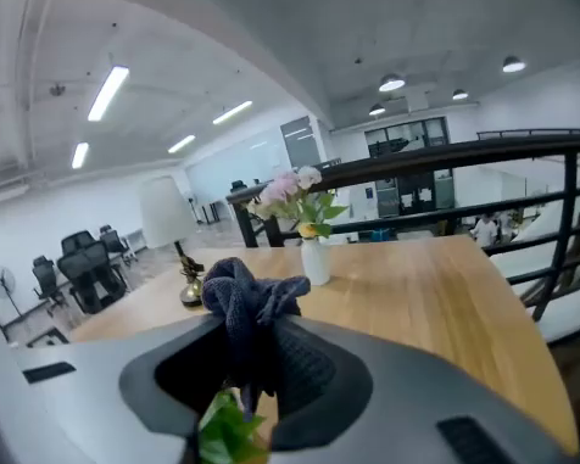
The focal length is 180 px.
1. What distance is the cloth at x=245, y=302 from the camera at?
approx. 9.5 cm
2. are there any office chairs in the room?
yes, there are dark office chairs over on the left.
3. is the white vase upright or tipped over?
the white vase is standing upright on the table.
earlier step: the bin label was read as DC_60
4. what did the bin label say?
DC_60
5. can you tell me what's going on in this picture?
a gripper holds a bunched-up dark cloth over a wooden table with a lamp and a vase of flowers, in an office-like space with black railings.
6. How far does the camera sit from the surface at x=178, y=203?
approx. 42.3 cm
